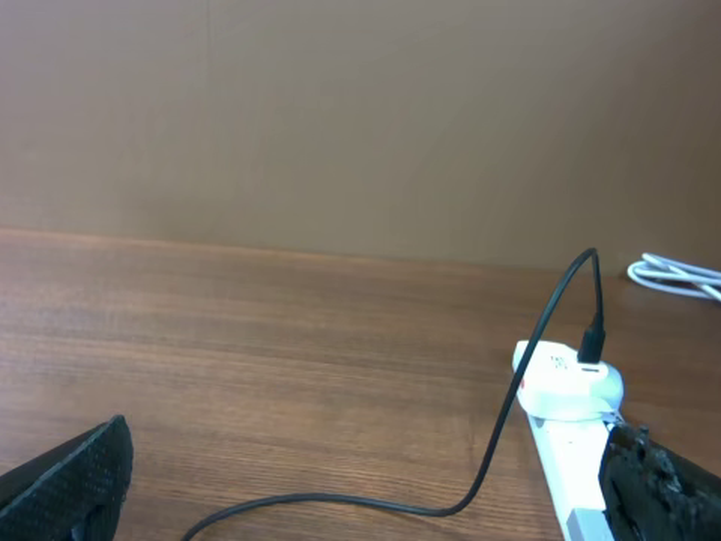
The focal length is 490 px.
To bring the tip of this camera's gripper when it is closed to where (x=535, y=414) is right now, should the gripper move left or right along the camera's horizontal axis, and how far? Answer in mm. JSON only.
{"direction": "right", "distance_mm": 125}

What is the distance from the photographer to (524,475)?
331 millimetres

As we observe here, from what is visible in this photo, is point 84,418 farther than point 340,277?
No

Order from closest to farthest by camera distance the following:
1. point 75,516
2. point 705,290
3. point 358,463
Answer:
1. point 75,516
2. point 358,463
3. point 705,290

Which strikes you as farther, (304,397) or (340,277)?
(340,277)

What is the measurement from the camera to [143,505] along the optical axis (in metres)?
0.294

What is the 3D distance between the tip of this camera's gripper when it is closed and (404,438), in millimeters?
278

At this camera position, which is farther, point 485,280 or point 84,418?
point 485,280

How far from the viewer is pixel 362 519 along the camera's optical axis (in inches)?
11.56

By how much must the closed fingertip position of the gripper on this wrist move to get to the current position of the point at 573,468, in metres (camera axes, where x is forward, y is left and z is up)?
(0.212, -0.134, -0.091)

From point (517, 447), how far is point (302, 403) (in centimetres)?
16.5

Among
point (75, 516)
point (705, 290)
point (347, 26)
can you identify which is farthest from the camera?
point (705, 290)

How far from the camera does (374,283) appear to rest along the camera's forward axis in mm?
581

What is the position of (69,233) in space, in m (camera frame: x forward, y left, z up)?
(0.663, 0.394, 0.050)

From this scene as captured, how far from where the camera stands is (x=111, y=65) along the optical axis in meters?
0.571

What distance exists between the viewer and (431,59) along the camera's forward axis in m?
0.550

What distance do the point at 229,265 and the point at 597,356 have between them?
1.395ft

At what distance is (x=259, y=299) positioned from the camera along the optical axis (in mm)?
531

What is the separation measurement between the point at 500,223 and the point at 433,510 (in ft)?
1.357

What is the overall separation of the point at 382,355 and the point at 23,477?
0.390 m

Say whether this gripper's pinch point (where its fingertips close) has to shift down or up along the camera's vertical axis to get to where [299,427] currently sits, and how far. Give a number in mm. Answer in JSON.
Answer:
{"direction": "down", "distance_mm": 82}

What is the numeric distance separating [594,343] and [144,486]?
318 mm

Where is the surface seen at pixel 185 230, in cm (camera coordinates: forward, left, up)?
(65.6, 23.4, 5.3)

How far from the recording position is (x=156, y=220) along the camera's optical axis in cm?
65.1

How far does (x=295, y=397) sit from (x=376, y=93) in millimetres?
363

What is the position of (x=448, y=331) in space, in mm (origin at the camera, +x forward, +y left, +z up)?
(496, -90, -62)

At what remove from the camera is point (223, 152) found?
1.998 ft
